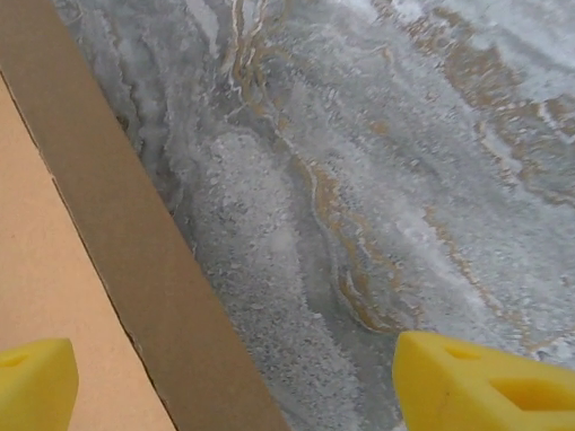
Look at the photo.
What is the fingertip distance to the box @ (20, 227), in centimetres? -> Looks like 16.9 cm.
